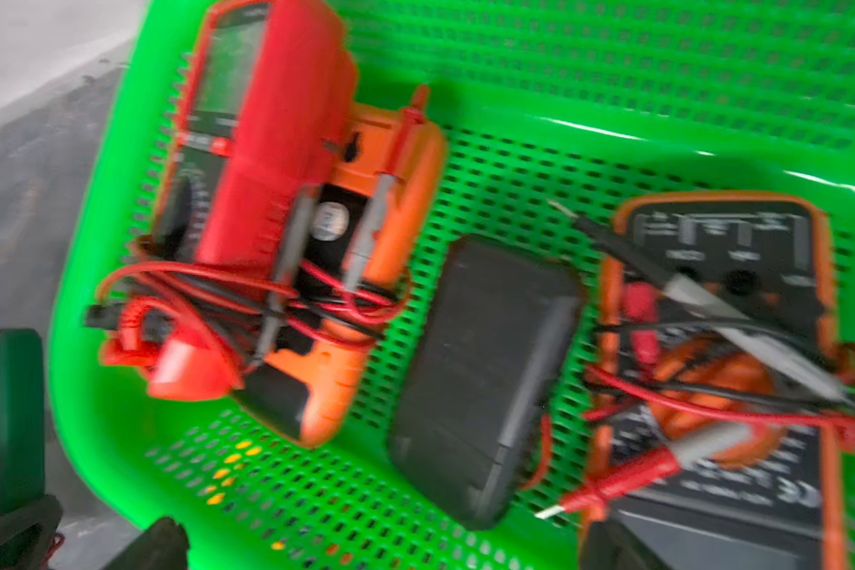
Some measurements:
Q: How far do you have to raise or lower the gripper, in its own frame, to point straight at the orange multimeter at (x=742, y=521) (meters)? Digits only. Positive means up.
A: -0.056
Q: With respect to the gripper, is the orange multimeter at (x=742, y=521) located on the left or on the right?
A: right
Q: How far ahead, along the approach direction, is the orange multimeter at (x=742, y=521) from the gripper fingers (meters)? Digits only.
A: 0.047
